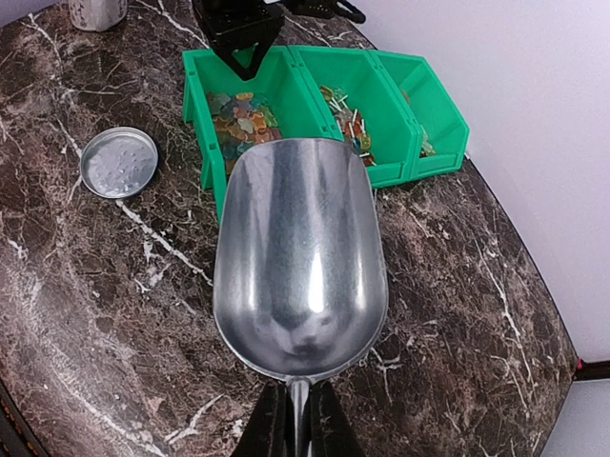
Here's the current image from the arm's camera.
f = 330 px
In this image, the depth of the metal scoop seen at x=300, y=248 is roughly ten centimetres.
Of pixel x=554, y=118 and pixel x=174, y=380, the one farther from the camera is pixel x=554, y=118.
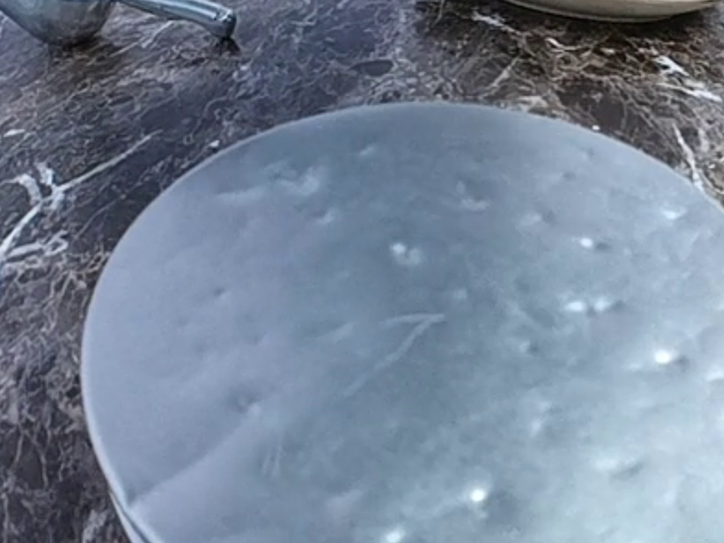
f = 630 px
In this image, the depth of pixel x=50, y=416 is roughly fourteen centimetres.
Of pixel x=632, y=34 and pixel x=632, y=226, the one farther from the camera is pixel x=632, y=34.
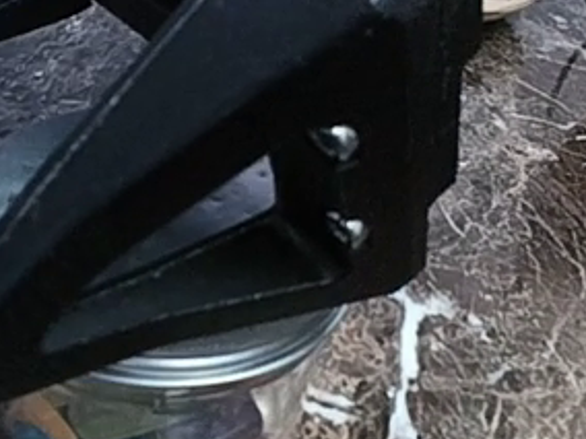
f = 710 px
In this image, the depth of the lidded jar seen at x=161, y=411 is roughly twelve centimetres.
Of pixel x=219, y=221 and pixel x=475, y=353, the one farther from the camera is pixel x=475, y=353.
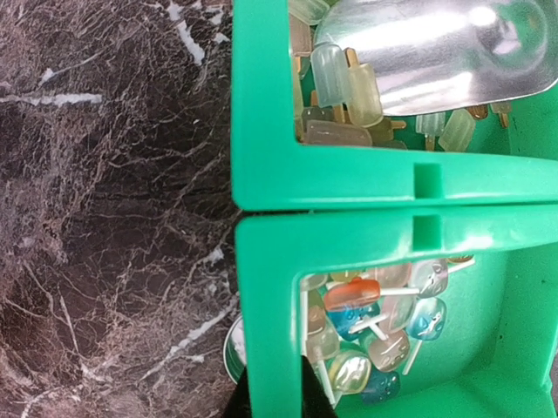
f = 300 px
In this image, the depth of the metal scoop seen at x=436, y=43 is roughly ten centimetres.
Of pixel x=59, y=101 and pixel x=207, y=372, the one farther from the camera is pixel x=207, y=372.
